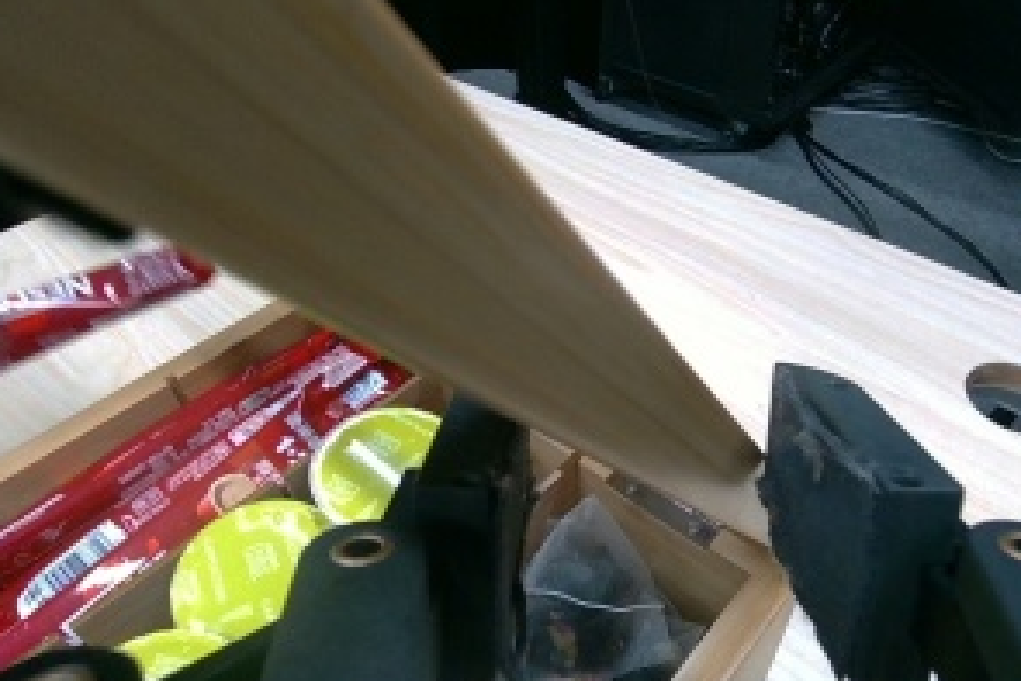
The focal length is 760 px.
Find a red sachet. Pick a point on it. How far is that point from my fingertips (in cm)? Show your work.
Where the fingertips would meet: pixel (643, 416), depth: about 11.2 cm
Red sachet: pixel (53, 312), depth: about 24.5 cm
Ahead = object depth - fingertip depth = 24.5 - 11.2 = 13.3 cm
Right of the fingertips: about -18.3 cm
Down from the fingertips: about -2.6 cm
Distance = sqrt(ahead^2 + right^2 + down^2) = sqrt(13.3^2 + (-18.3)^2 + (-2.6)^2) = 22.8 cm
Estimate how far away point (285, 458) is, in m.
0.25
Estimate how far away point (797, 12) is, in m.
1.71
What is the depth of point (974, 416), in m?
0.36
